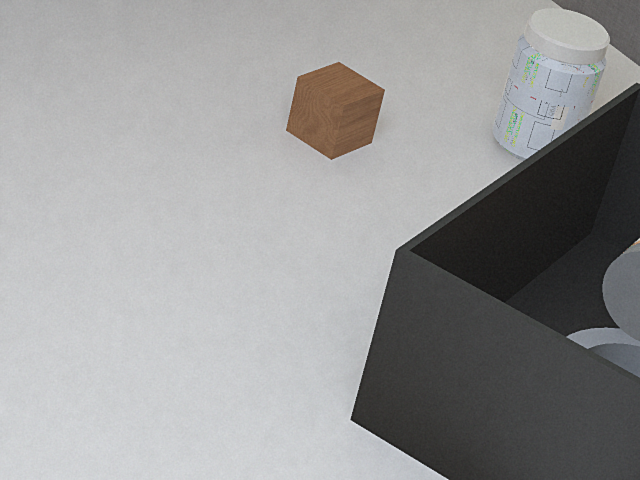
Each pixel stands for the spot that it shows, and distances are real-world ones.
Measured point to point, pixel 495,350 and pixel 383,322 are 0.070 metres apart.
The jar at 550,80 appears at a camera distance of 1.246 metres.
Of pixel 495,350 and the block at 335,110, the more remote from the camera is the block at 335,110.
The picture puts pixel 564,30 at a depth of 1.251 metres.
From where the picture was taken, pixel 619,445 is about 0.902 metres away.
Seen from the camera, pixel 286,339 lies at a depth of 1.055 metres.
